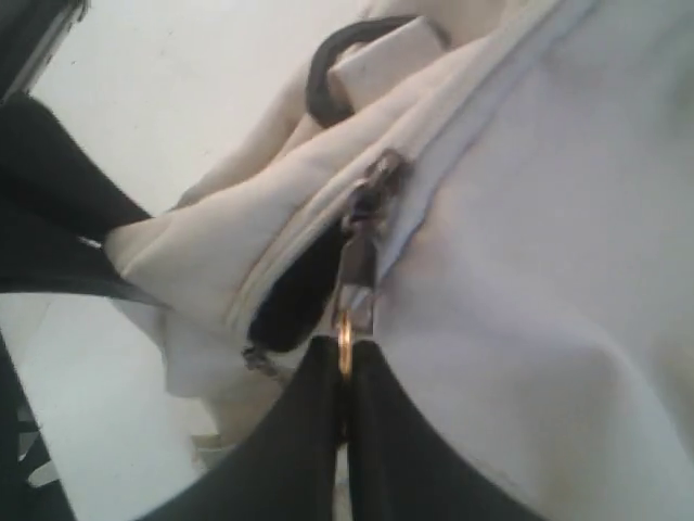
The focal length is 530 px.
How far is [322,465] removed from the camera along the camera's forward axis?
71 millimetres

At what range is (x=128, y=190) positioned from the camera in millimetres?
413

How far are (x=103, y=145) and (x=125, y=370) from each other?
176 mm

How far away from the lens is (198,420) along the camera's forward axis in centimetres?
36.6

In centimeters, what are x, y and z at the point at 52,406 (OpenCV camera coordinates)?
(-21.8, 12.5, 40.2)

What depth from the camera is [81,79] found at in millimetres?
442

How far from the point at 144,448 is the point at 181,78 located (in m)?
0.272

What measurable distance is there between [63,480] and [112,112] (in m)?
0.278

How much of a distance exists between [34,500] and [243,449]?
0.530 meters

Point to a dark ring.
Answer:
(326, 60)

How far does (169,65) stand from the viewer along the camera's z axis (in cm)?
41.9

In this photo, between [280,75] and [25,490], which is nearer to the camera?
[280,75]

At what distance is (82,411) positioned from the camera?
15.51 inches

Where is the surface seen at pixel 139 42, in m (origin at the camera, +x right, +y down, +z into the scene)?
(-0.165, -0.156, 0.431)

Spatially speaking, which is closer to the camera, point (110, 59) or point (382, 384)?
point (382, 384)

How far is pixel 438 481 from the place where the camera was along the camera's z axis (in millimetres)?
68

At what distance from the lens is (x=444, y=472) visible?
71 millimetres

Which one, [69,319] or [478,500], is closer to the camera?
[478,500]
